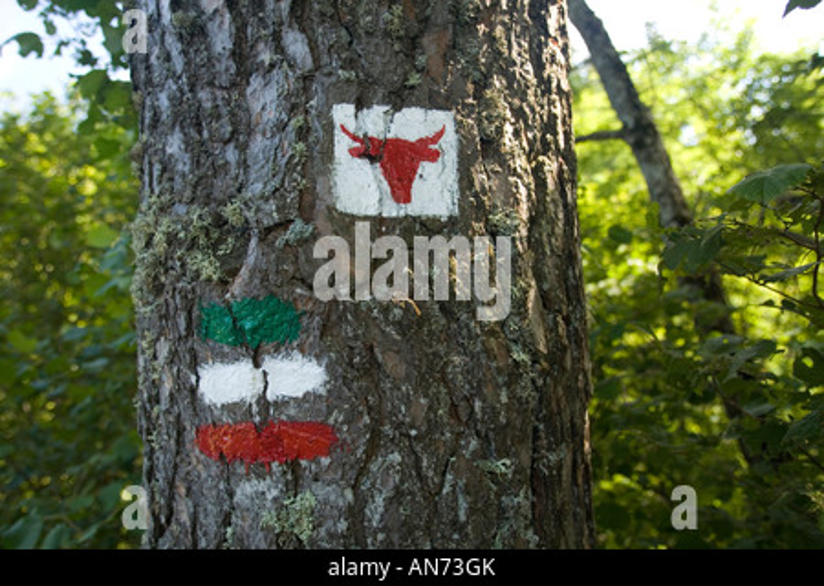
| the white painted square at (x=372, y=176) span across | 0.100 m |
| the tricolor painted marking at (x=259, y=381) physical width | 0.101 m |
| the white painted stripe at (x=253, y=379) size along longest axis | 0.102 m |
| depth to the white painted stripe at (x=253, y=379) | 0.721 m |
